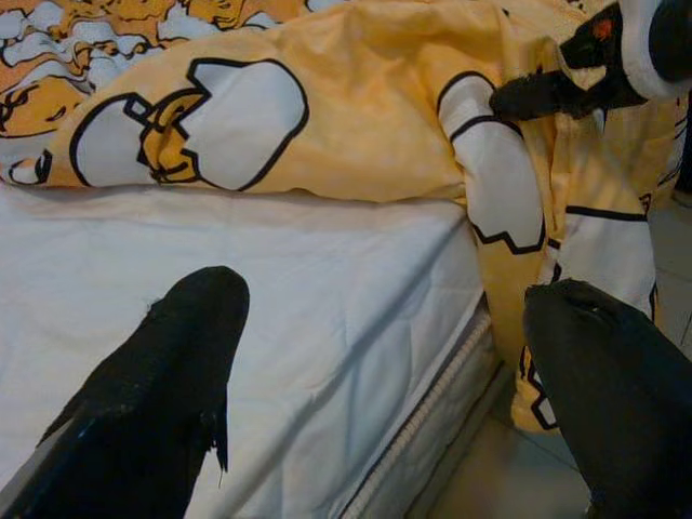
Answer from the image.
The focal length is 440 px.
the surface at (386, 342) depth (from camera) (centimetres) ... 32.3
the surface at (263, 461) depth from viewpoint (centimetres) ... 26.1
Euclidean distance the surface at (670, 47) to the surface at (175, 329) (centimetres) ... 26.2
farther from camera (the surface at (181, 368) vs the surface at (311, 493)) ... surface at (311, 493)
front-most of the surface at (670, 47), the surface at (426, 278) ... surface at (670, 47)
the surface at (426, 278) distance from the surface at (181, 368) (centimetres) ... 29.4
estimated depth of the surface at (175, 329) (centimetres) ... 7.1
